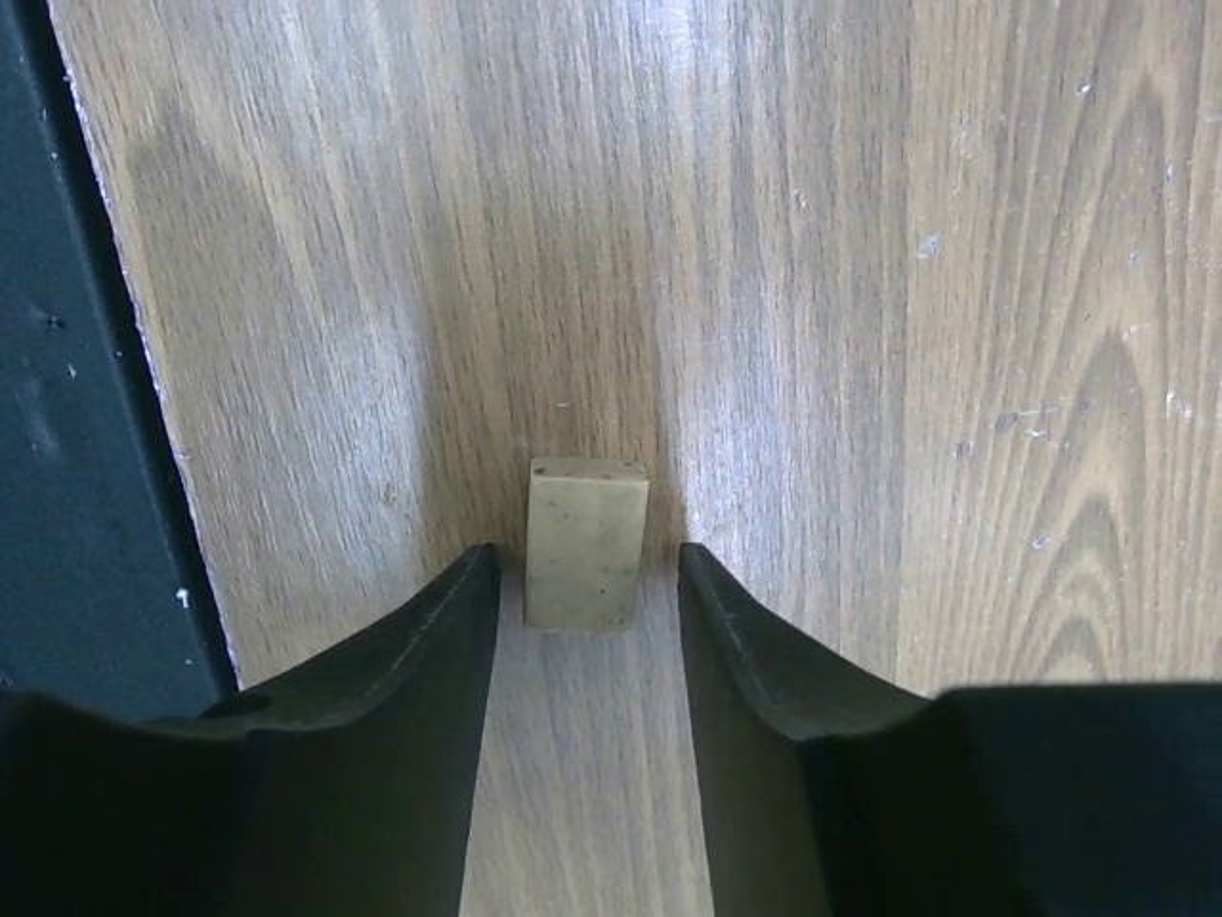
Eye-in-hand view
how long the small pale yellowish eraser block seen at (587, 545) is?
Answer: My estimate is 3.3 cm.
Ignore everything else; how wide is the small pale yellowish eraser block seen at (587, 545)?
Answer: Just about 2.1 cm.
what is distance between the small pale yellowish eraser block seen at (587, 545) and the black base rail seen at (58, 383)
Answer: It comes to 10.1 cm.
